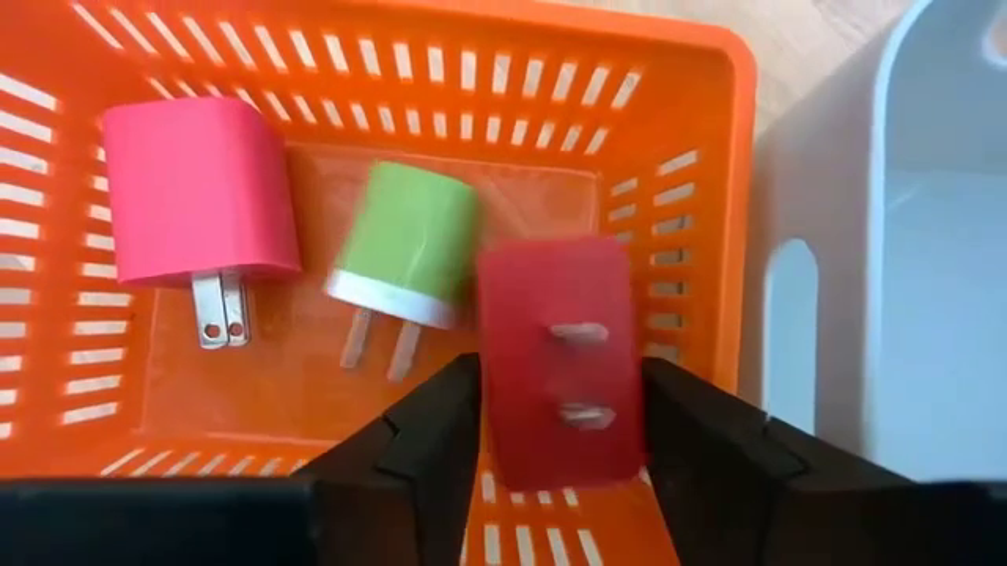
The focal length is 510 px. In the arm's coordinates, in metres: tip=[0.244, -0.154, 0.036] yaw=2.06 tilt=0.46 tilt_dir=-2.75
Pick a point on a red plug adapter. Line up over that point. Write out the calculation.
Red plug adapter: at (560, 378)
Where the gripper would land: (556, 373)
Offset right in the image ≈ -0.002 m
Offset up in the image ≈ 0.000 m
Image right, in the arm's axes = (cos(yaw), sin(yaw)) = (cos(2.06), sin(2.06)) = (-0.470, 0.883)
Image up, in the arm's axes = (-sin(yaw), cos(yaw)) = (-0.883, -0.470)
Move = offset right × image right + offset up × image up = -0.002 × (-0.470, 0.883) + 0.000 × (-0.883, -0.470) = (0.001, -0.002) m
Target = tip + move = (0.244, -0.154) + (0.001, -0.002) = (0.245, -0.156) m
Length of the move = √(0.001² + (-0.002)²) = 0.002 m
Already lined up (within 0.02 m)? 0.002 < 0.02, so yes
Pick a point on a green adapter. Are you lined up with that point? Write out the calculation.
Green adapter: at (406, 244)
Where the gripper would land: (556, 373)
Offset right in the image ≈ -0.033 m
Offset up in the image ≈ 0.029 m
Image right, in the arm's axes = (cos(yaw), sin(yaw)) = (cos(2.06), sin(2.06)) = (-0.470, 0.883)
Image up, in the arm's axes = (-sin(yaw), cos(yaw)) = (-0.883, -0.470)
Move = offset right × image right + offset up × image up = -0.033 × (-0.470, 0.883) + 0.029 × (-0.883, -0.470) = (-0.010, -0.043) m
Target = tip + move = (0.244, -0.154) + (-0.010, -0.043) = (0.234, -0.197) m
Length of the move = √((-0.010)² + (-0.043)²) = 0.044 m
Lined up (within 0.02 m)? 0.044 ≥ 0.02, so no
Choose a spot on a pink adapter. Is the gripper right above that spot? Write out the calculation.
Pink adapter: at (199, 198)
Where the gripper would land: (556, 373)
Offset right in the image ≈ -0.076 m
Offset up in the image ≈ 0.037 m
Image right, in the arm's axes = (cos(yaw), sin(yaw)) = (cos(2.06), sin(2.06)) = (-0.470, 0.883)
Image up, in the arm's axes = (-sin(yaw), cos(yaw)) = (-0.883, -0.470)
Move = offset right × image right + offset up × image up = -0.076 × (-0.470, 0.883) + 0.037 × (-0.883, -0.470) = (0.003, -0.084) m
Target = tip + move = (0.244, -0.154) + (0.003, -0.084) = (0.247, -0.238) m
Length of the move = √(0.003² + (-0.084)²) = 0.084 m
Lined up (within 0.02 m)? 0.084 ≥ 0.02, so no
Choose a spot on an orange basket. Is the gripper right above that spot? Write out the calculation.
Orange basket: at (691, 128)
Where the gripper would land: (556, 373)
Offset right in the image ≈ 0.028 m
Offset up in the image ≈ 0.052 m
Image right, in the arm's axes = (cos(yaw), sin(yaw)) = (cos(2.06), sin(2.06)) = (-0.470, 0.883)
Image up, in the arm's axes = (-sin(yaw), cos(yaw)) = (-0.883, -0.470)
Move = offset right × image right + offset up × image up = 0.028 × (-0.470, 0.883) + 0.052 × (-0.883, -0.470) = (-0.059, 0.000) m
Target = tip + move = (0.244, -0.154) + (-0.059, 0.000) = (0.185, -0.154) m
Length of the move = √((-0.059)² + 0.000²) = 0.059 m
Lined up (within 0.02 m)? 0.059 ≥ 0.02, so no
